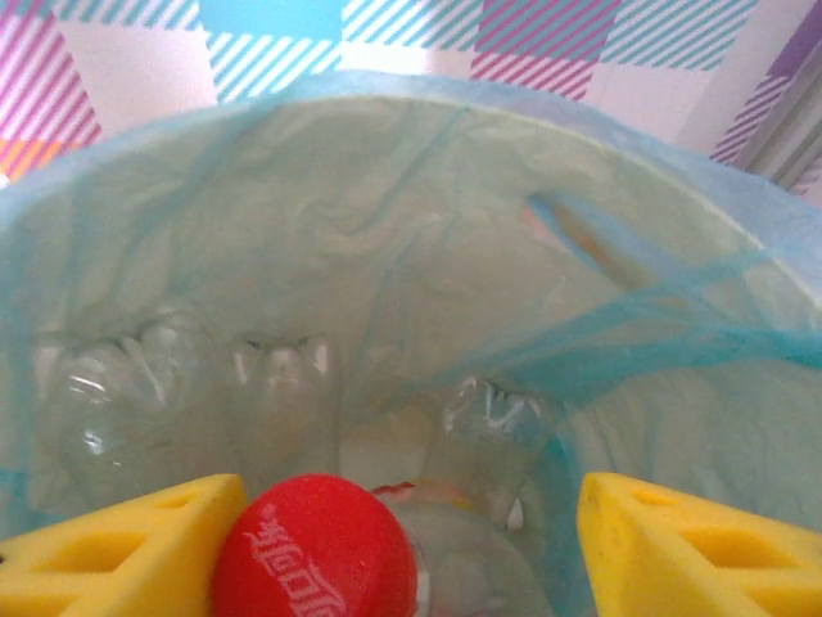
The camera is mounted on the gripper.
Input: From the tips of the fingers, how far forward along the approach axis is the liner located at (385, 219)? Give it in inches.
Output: 6.9
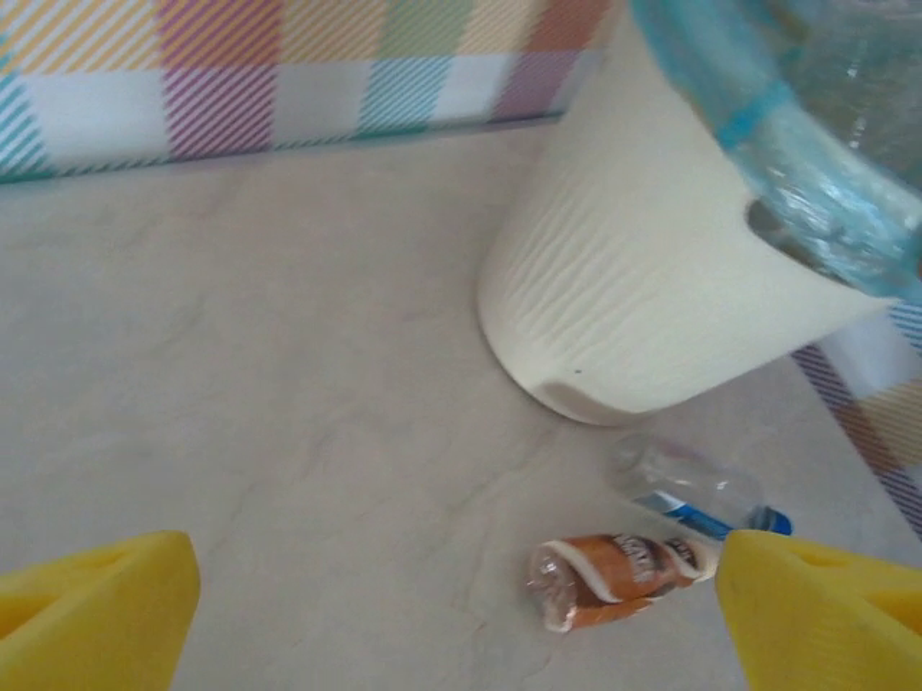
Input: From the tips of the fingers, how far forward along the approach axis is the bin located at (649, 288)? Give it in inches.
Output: 9.6
